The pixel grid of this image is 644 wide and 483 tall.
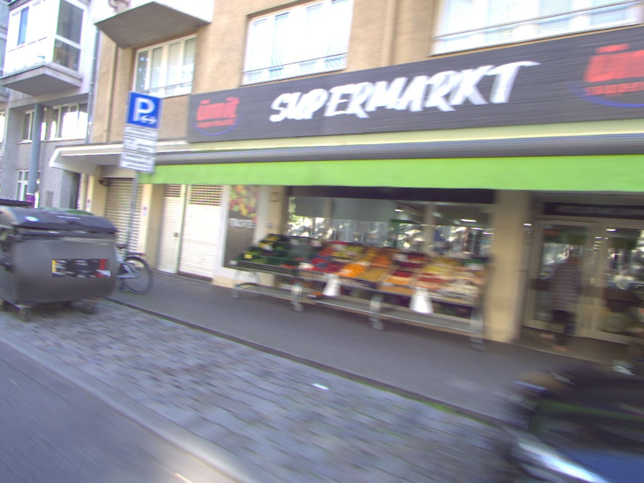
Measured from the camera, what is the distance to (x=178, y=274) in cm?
1161

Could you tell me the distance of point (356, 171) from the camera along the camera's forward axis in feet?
17.2

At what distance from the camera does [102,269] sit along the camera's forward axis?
6.09 meters

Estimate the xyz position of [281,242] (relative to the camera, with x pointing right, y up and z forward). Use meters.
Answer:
(-0.86, -0.01, 8.76)

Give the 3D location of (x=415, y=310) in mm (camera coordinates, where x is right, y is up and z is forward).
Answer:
(1400, -988, 5847)

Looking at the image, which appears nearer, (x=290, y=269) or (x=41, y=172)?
(x=290, y=269)

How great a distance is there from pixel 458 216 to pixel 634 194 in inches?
555

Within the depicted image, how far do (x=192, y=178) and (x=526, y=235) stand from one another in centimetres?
580

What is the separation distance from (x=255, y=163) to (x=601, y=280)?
6474 mm

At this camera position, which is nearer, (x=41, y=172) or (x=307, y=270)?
(x=307, y=270)

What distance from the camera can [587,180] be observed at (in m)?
3.72

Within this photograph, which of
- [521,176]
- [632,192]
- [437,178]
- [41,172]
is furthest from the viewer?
[41,172]

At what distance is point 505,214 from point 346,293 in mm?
3332

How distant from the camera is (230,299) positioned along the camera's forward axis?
27.0 ft

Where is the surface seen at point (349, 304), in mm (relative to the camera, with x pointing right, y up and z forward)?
(530, -1133, 7364)

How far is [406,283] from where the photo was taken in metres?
6.33

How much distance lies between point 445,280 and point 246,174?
3568 mm

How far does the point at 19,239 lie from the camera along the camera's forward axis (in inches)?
207

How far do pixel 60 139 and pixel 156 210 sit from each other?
8.21 m

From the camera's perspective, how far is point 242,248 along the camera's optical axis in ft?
31.4

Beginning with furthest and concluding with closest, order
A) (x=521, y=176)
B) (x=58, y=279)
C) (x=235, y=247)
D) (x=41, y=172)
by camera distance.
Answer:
(x=41, y=172), (x=235, y=247), (x=58, y=279), (x=521, y=176)

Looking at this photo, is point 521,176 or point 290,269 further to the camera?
point 290,269

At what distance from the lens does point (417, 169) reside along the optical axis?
15.6 ft
